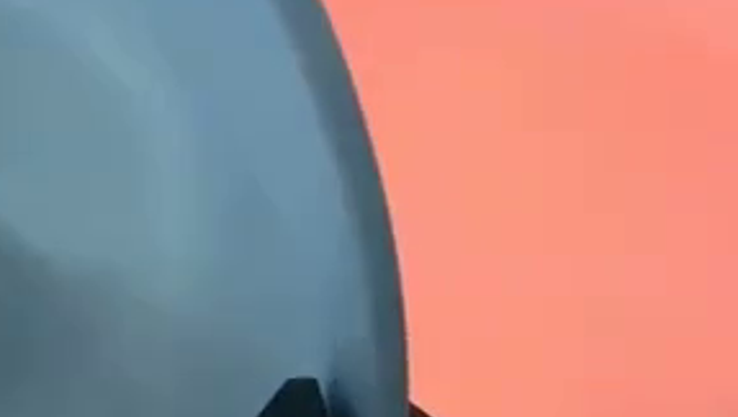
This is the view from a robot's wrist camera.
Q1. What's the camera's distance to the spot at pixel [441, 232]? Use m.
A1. Approx. 0.250 m

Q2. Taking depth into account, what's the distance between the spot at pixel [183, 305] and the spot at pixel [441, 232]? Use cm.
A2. Approx. 14.9 cm

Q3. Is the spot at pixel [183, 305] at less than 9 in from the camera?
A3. Yes

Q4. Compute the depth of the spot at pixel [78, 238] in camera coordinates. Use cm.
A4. Approx. 10.8 cm

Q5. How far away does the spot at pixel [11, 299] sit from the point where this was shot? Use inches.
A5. Approx. 4.2 in

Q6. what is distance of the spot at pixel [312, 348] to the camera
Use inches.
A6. Approx. 4.2 in

